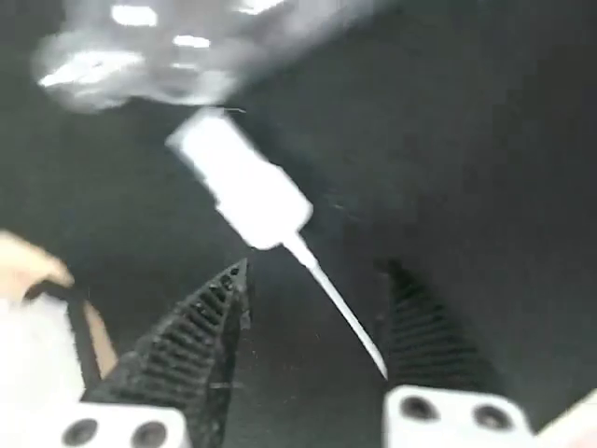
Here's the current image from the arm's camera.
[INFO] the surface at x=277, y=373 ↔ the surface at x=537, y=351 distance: 114 millimeters
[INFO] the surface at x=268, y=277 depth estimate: 164 millimeters
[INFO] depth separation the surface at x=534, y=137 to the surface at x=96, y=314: 24 millimeters
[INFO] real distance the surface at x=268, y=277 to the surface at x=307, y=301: 19 millimeters
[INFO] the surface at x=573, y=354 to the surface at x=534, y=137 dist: 105 millimeters
